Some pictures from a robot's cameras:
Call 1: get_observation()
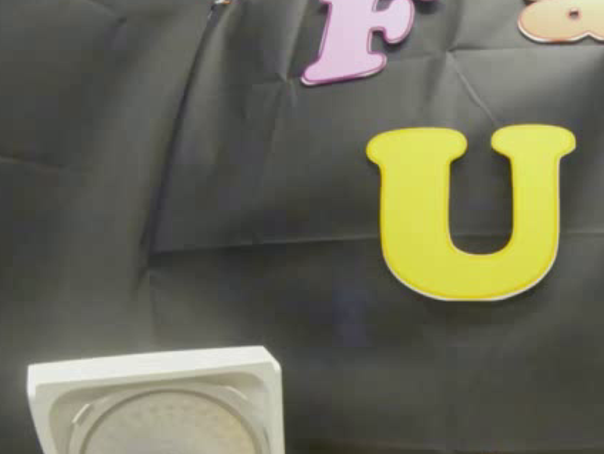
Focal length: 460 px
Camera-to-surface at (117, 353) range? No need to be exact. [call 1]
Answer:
88 centimetres.
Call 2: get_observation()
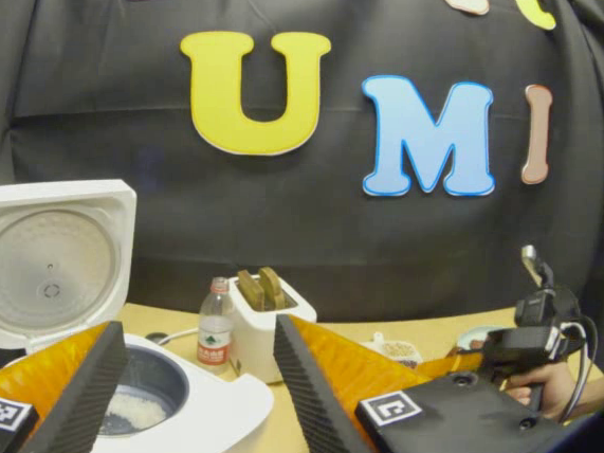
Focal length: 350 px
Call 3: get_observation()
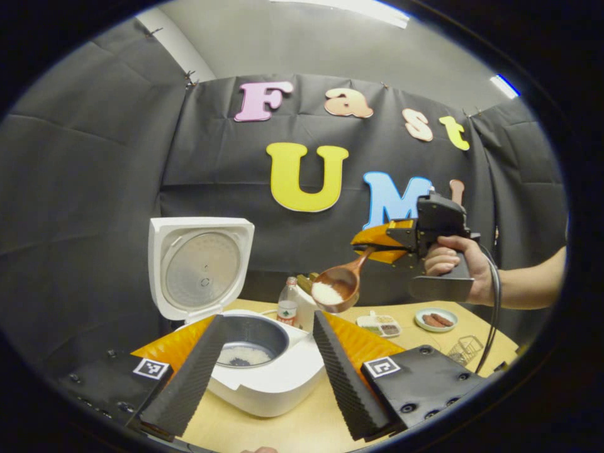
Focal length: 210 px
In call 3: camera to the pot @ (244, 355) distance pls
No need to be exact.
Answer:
41 centimetres.
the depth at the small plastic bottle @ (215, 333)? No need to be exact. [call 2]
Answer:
61 centimetres.
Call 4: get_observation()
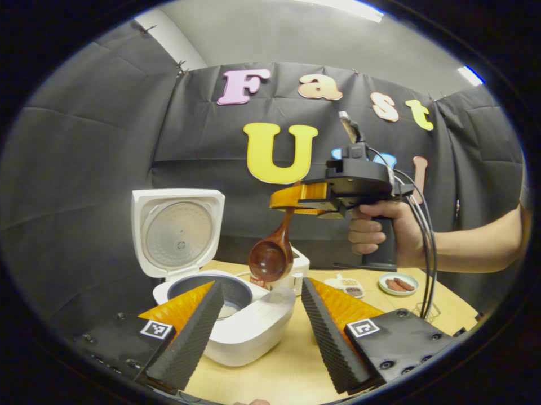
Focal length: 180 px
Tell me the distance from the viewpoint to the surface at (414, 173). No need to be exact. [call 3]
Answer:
90 centimetres.
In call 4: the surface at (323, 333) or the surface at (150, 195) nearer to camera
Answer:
The surface at (323, 333).
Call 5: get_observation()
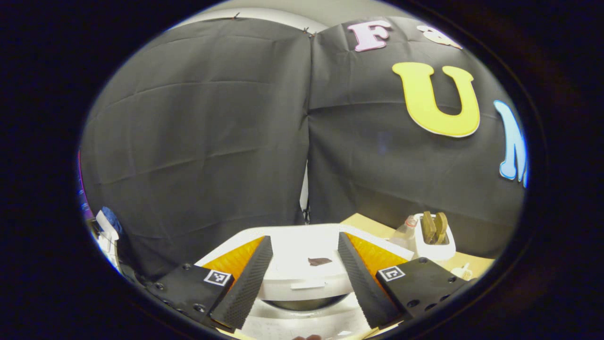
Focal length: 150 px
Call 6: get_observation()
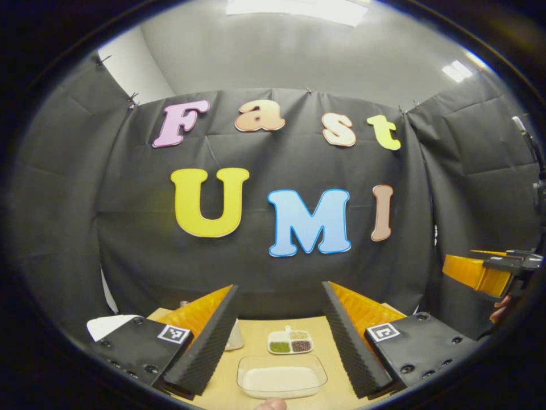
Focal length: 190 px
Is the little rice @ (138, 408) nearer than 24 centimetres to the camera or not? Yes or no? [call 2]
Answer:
No.
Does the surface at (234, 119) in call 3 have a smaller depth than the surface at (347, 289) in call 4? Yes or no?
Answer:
No.
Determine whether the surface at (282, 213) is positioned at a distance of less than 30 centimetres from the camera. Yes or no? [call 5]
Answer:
No.
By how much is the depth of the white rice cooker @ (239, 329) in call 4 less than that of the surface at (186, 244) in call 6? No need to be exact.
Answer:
37 centimetres.
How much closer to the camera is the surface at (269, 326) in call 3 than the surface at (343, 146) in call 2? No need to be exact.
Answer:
35 centimetres.
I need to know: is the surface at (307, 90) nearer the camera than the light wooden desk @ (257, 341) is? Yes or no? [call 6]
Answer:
No.
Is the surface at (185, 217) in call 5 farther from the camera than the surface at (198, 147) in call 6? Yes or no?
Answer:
No.
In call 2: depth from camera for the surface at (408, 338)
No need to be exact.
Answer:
84 centimetres.
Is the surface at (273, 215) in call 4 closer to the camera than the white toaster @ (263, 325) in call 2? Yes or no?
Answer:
No.
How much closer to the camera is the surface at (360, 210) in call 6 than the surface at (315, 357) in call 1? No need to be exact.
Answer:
11 centimetres.
